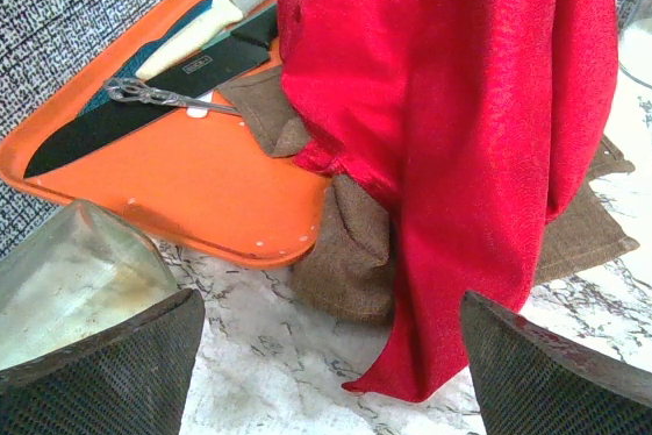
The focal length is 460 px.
left or right: the red cloth @ (446, 85) position relative to gripper in the image? -> right
For a robot that picked up the brown cloth @ (343, 278), which way would it carry it to reach the red cloth @ (446, 85), left or right in the frame? -> right
Is moving the gripper left a move away from the orange tray @ (193, 182)? (yes/no) -> No.
To reach the red cloth @ (446, 85), which vertical direction in the picture must the orange tray @ (193, 182) travel? -> up
To reach the red cloth @ (446, 85) in this image, which way should the brown cloth @ (343, 278) go vertically? -> up
